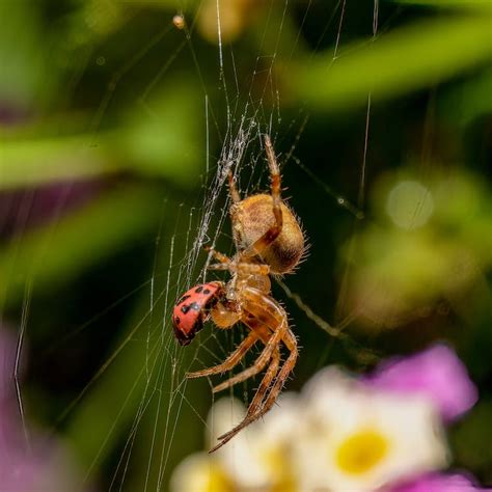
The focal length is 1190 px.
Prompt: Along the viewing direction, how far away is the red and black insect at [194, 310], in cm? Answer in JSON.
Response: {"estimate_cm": 10.3}

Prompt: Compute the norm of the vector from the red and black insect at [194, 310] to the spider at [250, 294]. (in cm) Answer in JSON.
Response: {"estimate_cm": 1.3}

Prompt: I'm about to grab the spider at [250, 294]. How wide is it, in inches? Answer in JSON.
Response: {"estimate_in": 0.3}

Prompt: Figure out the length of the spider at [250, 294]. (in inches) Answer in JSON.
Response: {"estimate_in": 1.1}

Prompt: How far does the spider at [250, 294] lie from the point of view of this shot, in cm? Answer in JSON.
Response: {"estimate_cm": 11.4}

